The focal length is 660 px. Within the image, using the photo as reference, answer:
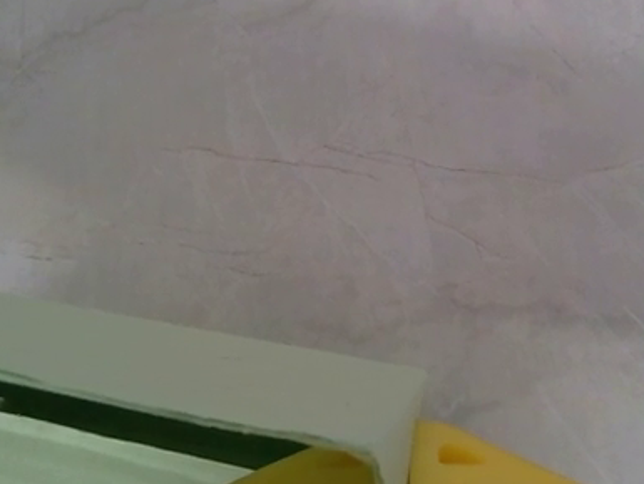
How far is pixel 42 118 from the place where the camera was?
238 millimetres

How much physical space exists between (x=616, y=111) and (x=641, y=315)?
0.199 feet

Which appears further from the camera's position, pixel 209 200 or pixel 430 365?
pixel 209 200

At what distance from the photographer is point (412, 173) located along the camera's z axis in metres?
0.201

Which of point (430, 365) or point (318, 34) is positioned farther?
point (318, 34)

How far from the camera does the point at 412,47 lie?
0.679 ft

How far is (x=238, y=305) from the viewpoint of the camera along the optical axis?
20.8 centimetres

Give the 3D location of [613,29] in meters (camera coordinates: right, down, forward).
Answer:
(0.090, -0.065, 0.191)

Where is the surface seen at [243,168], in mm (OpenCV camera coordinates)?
(-25, -24, 215)

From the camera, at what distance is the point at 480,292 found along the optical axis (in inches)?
7.47

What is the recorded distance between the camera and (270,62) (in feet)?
0.718

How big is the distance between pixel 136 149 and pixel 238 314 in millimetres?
67

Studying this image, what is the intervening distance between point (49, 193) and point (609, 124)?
7.25 inches

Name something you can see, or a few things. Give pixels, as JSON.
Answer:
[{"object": "box wall", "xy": [166, 365]}]

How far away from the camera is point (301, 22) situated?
218 millimetres

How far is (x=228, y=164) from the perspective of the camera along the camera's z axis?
0.217 metres

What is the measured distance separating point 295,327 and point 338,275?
2.0 centimetres

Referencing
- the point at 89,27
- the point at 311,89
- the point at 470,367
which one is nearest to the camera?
the point at 470,367
